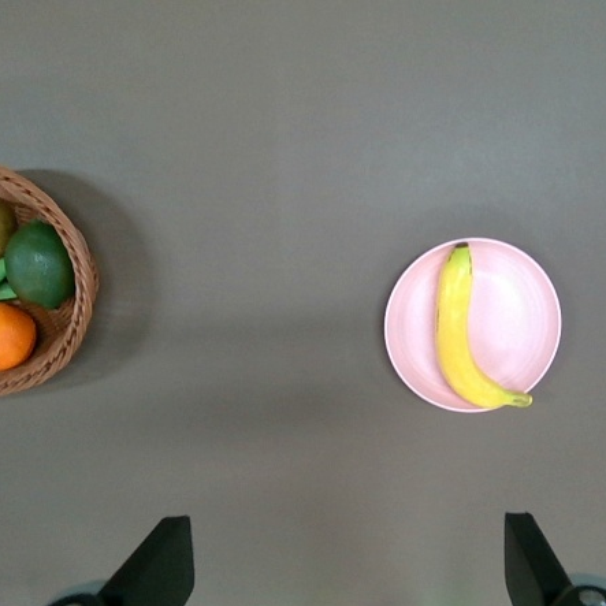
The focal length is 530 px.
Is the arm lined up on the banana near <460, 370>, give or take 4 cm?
Nope
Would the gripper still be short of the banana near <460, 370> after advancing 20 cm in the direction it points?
Yep
